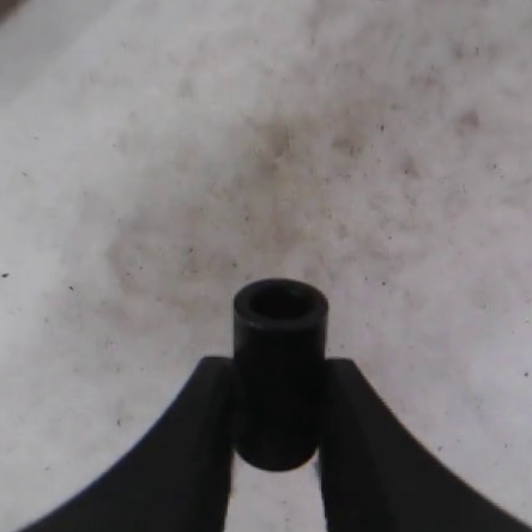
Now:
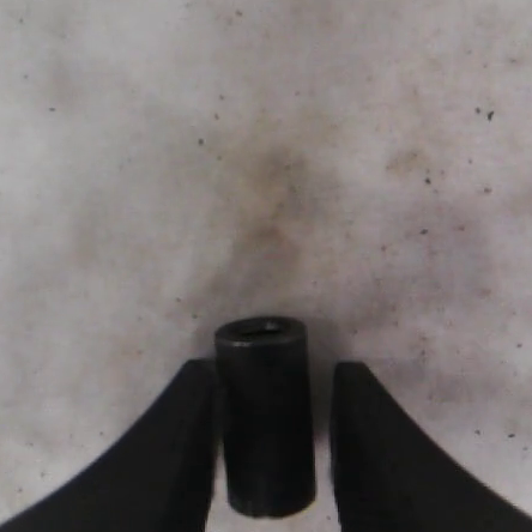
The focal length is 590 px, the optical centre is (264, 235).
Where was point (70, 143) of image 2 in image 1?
[185, 108]
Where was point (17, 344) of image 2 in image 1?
[141, 199]
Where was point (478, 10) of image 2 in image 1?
[380, 78]
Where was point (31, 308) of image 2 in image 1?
[152, 182]
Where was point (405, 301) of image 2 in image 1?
[335, 207]
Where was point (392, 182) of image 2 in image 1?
[334, 148]
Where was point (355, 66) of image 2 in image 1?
[322, 94]
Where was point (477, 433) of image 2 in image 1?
[366, 281]
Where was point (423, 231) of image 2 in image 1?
[347, 174]
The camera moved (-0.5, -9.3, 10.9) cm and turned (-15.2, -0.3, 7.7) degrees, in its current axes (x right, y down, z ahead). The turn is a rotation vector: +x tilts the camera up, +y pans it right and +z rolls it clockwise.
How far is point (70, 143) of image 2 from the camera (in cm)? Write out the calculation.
In image 1: (185, 108)
Lens distortion: small
Corrected for the turn = (185, 108) rotated by (15.2, 0.3, -7.7) degrees = (151, -56)
Parallax in y = -56 − 143 = -199 px
Pixels from centre = -56 − 235 = -291 px
Depth = (focal length × move down − pixels from centre × move ahead) / parallax = (590 × (-9.3) − (-291) × 10.9) / (-199) = (-5487 − (-3171.9)) / (-199) = -2315.1 / (-199) = 11.6 cm
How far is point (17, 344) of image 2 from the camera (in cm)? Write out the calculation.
In image 1: (141, 199)
Lens distortion: small
Corrected for the turn = (141, 199) rotated by (15.2, 0.3, -7.7) degrees = (123, 54)
Parallax in y = 54 − 344 = -290 px
Pixels from centre = 54 − 235 = -181 px
Depth = (focal length × move down − pixels from centre × move ahead) / parallax = (590 × (-9.3) − (-181) × 10.9) / (-290) = (-5487 − (-1972.9)) / (-290) = -3514.1 / (-290) = 12.1 cm
